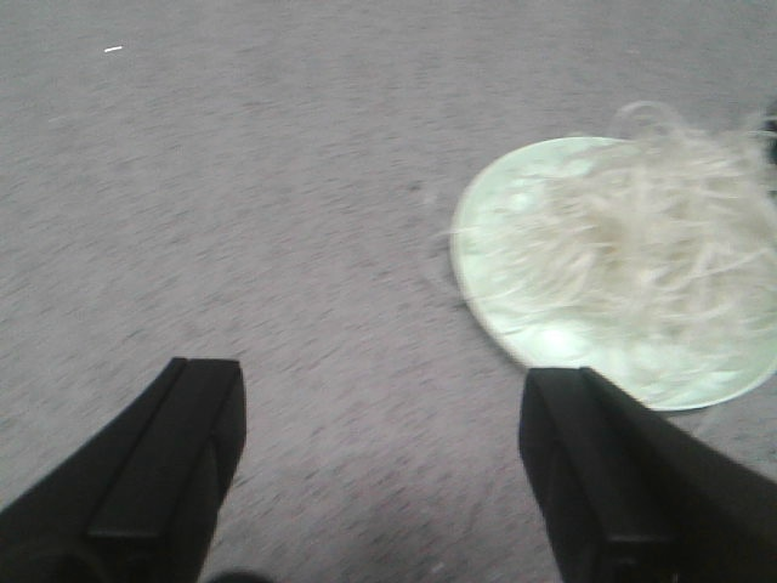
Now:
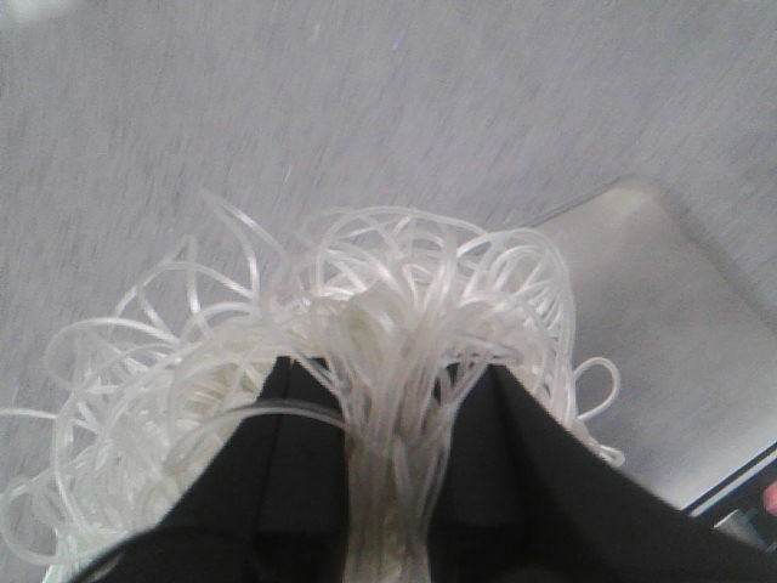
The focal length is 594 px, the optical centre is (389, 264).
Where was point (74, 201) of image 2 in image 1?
[481, 37]
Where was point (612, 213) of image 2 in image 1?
out of view
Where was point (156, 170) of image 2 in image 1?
[536, 33]
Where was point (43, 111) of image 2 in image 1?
out of view
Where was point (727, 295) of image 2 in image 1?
out of view
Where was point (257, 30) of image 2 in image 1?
out of view
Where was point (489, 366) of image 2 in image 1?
on the gripper
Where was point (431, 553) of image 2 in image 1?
on the gripper
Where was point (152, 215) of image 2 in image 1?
[532, 56]
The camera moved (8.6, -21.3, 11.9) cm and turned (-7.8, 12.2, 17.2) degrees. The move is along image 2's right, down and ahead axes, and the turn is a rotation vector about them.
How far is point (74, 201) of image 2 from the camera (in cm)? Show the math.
Match in image 1: (481, 37)
Lens distortion: small
Corrected for the turn = (481, 37) rotated by (7.8, -12.2, -17.2) degrees = (269, -60)
Disparity in y = -60 - 201 = -261 px
Pixels from centre = -60 - 264 = -324 px
Depth = (focal length · move down - pixels from centre · move ahead) / disparity = (594 · (-21.3) - (-324) · 11.9) / (-261) = (-12652.2 - (-3855.6)) / (-261) = -8796.6 / (-261) = 33.7 cm
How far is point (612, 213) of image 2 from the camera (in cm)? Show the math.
Match in image 1: out of view, so can't triangulate
Depth ≈ 30.4 cm
